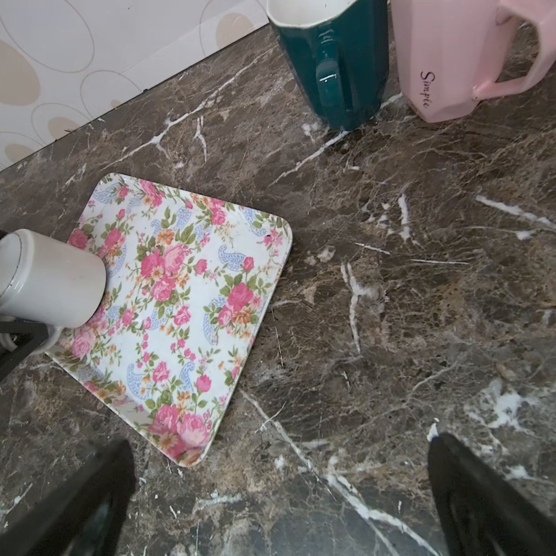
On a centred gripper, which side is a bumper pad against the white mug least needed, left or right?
right
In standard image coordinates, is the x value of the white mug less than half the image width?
yes
